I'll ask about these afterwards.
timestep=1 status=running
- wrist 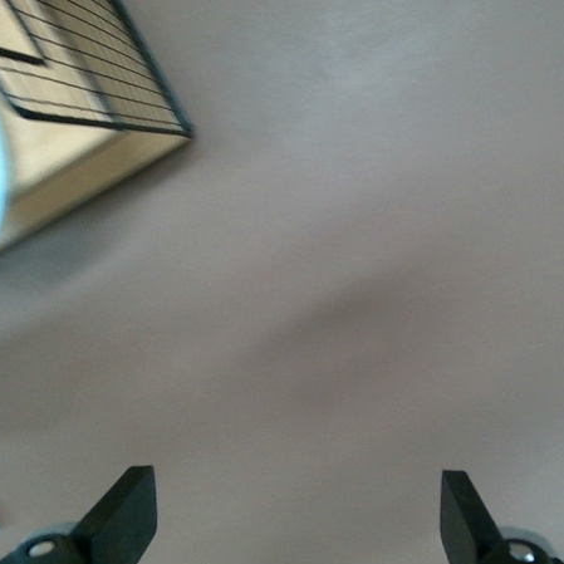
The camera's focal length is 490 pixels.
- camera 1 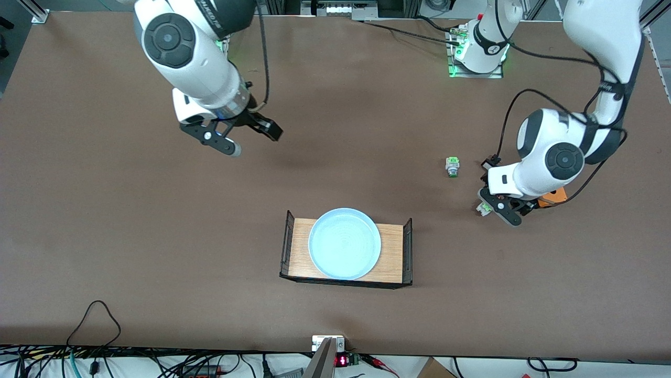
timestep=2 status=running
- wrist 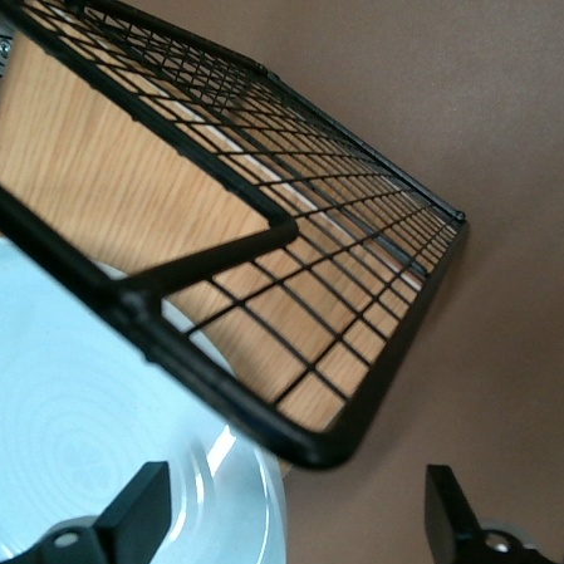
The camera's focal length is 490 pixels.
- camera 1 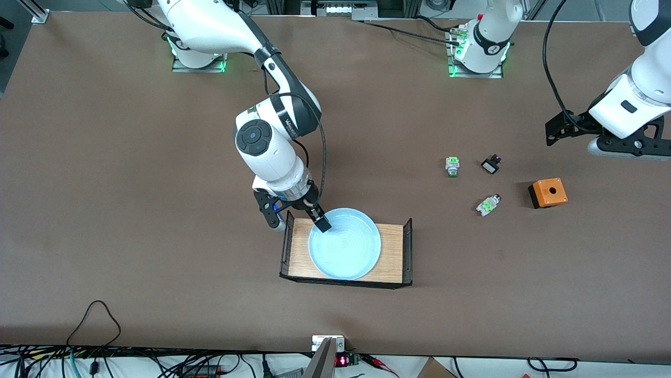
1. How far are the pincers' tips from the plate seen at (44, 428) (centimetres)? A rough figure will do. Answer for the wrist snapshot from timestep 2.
About 11 cm straight-line.
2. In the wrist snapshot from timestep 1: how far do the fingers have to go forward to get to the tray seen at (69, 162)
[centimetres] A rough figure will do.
16 cm forward.
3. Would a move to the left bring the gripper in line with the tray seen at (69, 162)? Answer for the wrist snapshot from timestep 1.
yes
